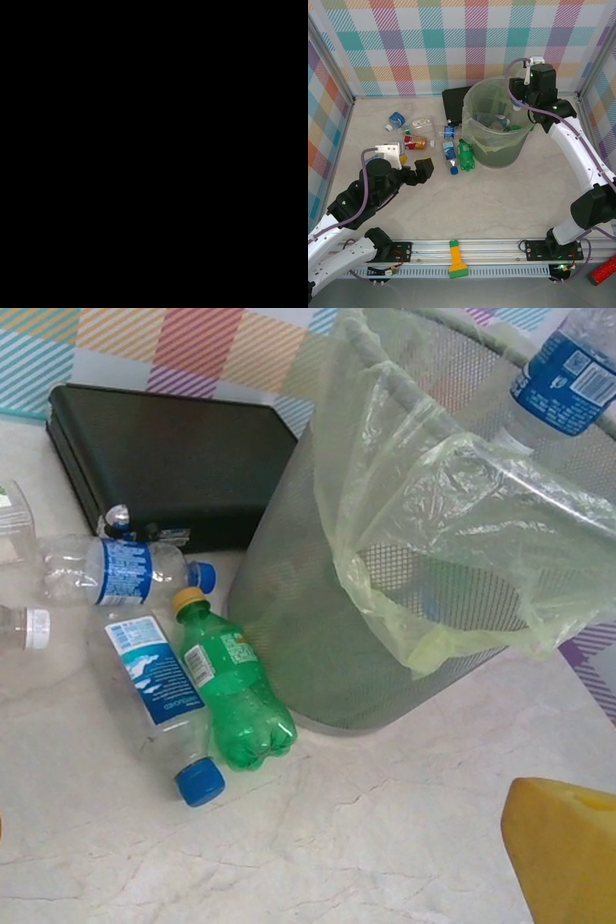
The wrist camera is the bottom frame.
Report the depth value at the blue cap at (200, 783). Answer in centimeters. Around 34 cm.
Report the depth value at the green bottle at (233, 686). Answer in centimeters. Around 39 cm.
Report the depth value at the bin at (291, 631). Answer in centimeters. Around 39 cm.
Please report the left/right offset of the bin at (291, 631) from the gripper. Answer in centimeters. Right: 4 cm.
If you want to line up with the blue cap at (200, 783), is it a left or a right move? Left.
